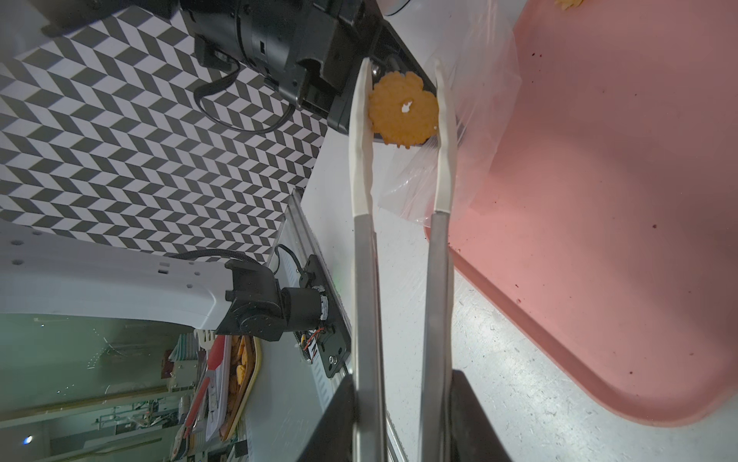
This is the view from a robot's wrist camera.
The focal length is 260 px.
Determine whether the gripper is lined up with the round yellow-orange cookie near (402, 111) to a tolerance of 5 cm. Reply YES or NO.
NO.
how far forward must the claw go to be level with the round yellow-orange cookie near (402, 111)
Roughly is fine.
Around 7 cm to go.
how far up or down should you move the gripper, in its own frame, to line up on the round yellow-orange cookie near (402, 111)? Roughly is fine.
It's 8 cm up.
